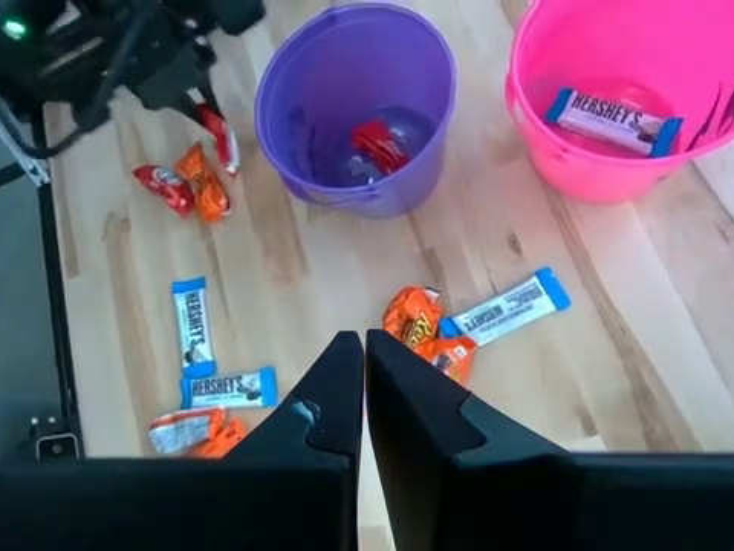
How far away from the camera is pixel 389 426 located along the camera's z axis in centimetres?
8.5

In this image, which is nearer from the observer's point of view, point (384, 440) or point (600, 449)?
point (384, 440)

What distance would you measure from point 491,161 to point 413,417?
1.289 feet

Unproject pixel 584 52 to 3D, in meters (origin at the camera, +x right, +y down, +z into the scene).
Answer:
(0.166, -0.171, 0.394)

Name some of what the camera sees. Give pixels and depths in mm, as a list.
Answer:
- blue-and-white bar (610, 120): 406 mm

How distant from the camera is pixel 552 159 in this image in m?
0.34

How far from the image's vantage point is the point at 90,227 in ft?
1.71

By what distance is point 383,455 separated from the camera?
8.9 cm

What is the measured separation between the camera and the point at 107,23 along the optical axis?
0.35m

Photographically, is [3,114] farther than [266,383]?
Yes

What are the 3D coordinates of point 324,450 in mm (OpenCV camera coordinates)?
(-5, 21, 59)

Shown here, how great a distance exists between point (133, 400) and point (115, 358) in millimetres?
48

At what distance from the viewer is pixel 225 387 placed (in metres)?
0.44

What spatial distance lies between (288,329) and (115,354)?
188 millimetres

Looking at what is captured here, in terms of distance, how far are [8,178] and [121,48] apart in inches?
71.52

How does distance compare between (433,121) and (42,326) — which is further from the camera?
(42,326)

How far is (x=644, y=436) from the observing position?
0.37 m

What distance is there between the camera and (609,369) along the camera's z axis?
38.1cm
